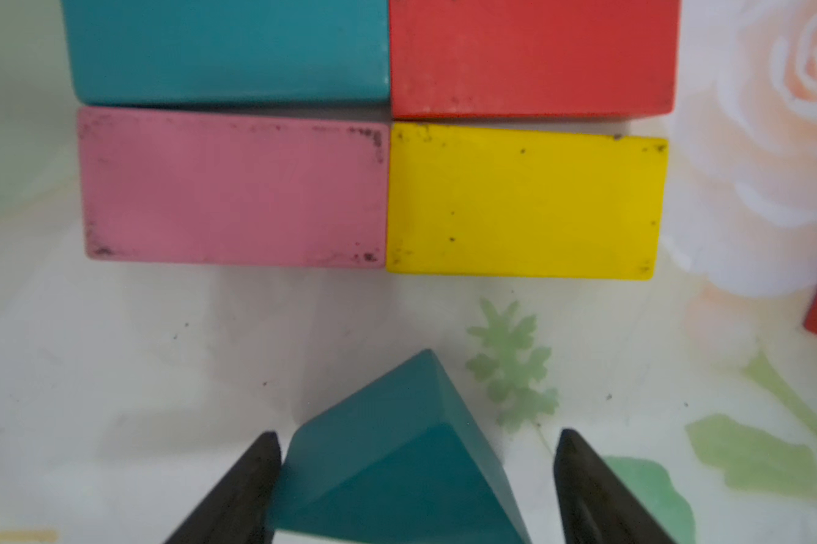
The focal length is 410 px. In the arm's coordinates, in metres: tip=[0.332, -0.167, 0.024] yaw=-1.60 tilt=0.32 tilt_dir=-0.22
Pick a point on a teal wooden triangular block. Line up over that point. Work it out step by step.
Teal wooden triangular block: pixel (392, 474)
Spot straight below the gripper: (423, 457)
Error right in the picture ≈ -0.006 m
Error up in the picture ≈ 0.011 m (measured parallel to the ground, though from here the point appears below the landing spot)
Picture right, in the arm's axes = (cos(yaw), sin(yaw)) = (cos(-1.60), sin(-1.60)) = (-0.029, -1.000)
Picture up, in the arm's axes = (-sin(yaw), cos(yaw)) = (1.000, -0.029)
Move = error right × picture right + error up × picture up = -0.006 × (-0.029, -1.000) + 0.011 × (1.000, -0.029) = (0.011, 0.006) m
Target = tip + move = (0.332, -0.167) + (0.011, 0.006) = (0.343, -0.161) m
Length of the move = √(0.011² + 0.006²) = 0.013 m
Lined up to begin with (within 0.02 m)? 0.013 < 0.02, so yes
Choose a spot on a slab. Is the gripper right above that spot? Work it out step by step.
Slab: pixel (213, 189)
Spot straight below the gripper: (423, 457)
Error right in the picture ≈ -0.042 m
Error up in the picture ≈ 0.059 m
Picture right, in the arm's axes = (cos(yaw), sin(yaw)) = (cos(-1.60), sin(-1.60)) = (-0.029, -1.000)
Picture up, in the arm's axes = (-sin(yaw), cos(yaw)) = (1.000, -0.029)
Move = error right × picture right + error up × picture up = -0.042 × (-0.029, -1.000) + 0.059 × (1.000, -0.029) = (0.060, 0.040) m
Target = tip + move = (0.332, -0.167) + (0.060, 0.040) = (0.392, -0.127) m
Length of the move = √(0.060² + 0.040²) = 0.072 m
Lined up (within 0.02 m)? 0.072 ≥ 0.02, so no
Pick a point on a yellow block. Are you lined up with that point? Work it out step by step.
Yellow block: pixel (506, 202)
Spot straight below the gripper: (423, 457)
Error right in the picture ≈ 0.017 m
Error up in the picture ≈ 0.056 m
Picture right, in the arm's axes = (cos(yaw), sin(yaw)) = (cos(-1.60), sin(-1.60)) = (-0.029, -1.000)
Picture up, in the arm's axes = (-sin(yaw), cos(yaw)) = (1.000, -0.029)
Move = error right × picture right + error up × picture up = 0.017 × (-0.029, -1.000) + 0.056 × (1.000, -0.029) = (0.056, -0.019) m
Target = tip + move = (0.332, -0.167) + (0.056, -0.019) = (0.388, -0.186) m
Length of the move = √(0.056² + (-0.019)²) = 0.059 m
Lined up (within 0.02 m)? 0.059 ≥ 0.02, so no
